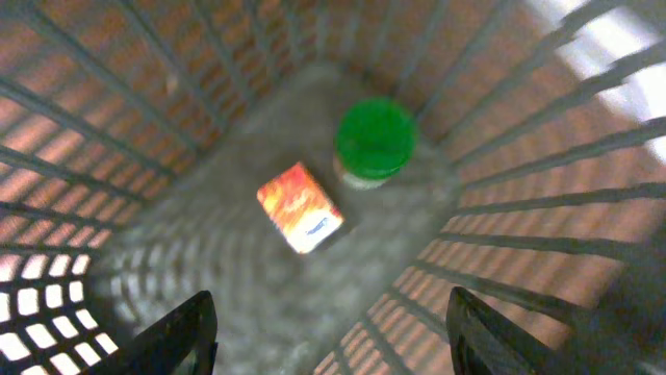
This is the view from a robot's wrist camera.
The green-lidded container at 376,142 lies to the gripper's right.
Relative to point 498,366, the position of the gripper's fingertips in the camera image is higher.
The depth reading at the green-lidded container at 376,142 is 29 centimetres.
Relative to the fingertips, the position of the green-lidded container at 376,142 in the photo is higher.
